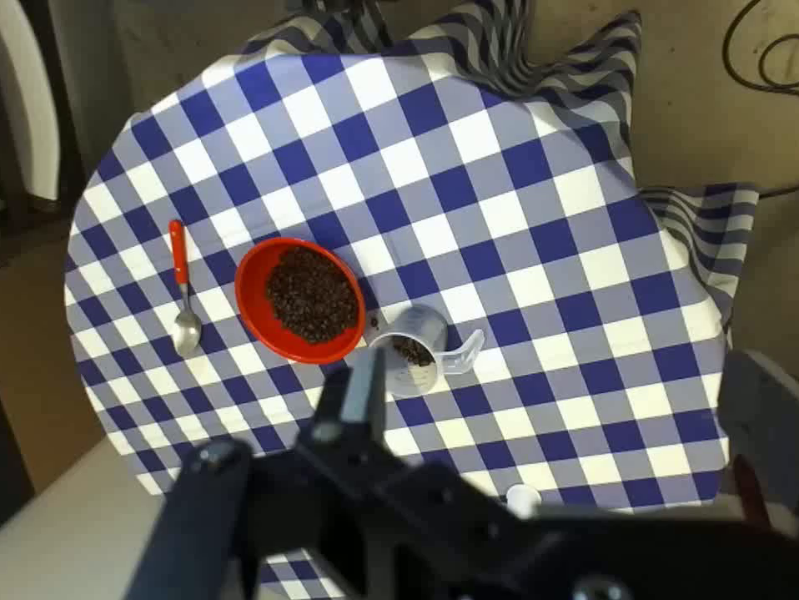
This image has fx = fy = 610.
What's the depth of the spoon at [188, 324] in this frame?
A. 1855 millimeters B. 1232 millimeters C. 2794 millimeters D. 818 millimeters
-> D. 818 millimeters
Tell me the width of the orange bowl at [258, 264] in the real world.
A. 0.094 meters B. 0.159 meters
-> B. 0.159 meters
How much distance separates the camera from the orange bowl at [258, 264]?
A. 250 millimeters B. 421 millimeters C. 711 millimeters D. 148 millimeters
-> C. 711 millimeters
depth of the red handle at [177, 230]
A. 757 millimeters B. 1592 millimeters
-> A. 757 millimeters
